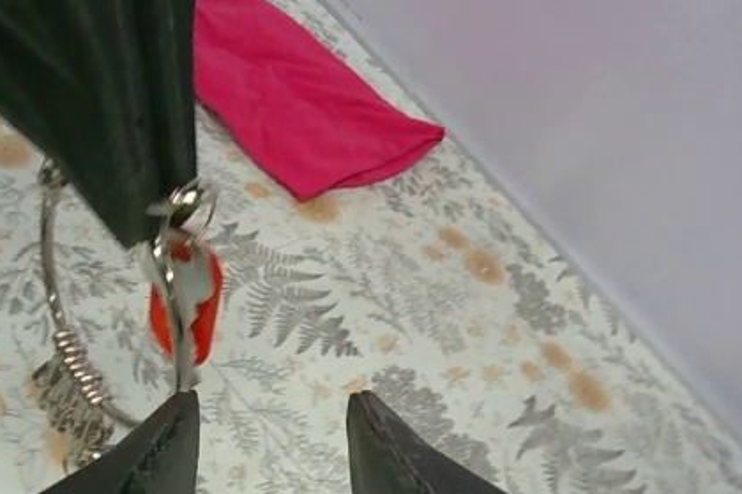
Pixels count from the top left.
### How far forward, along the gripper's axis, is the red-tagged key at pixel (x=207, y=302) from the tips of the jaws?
1.4 inches ahead.

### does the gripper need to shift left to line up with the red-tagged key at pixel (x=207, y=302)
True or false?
true

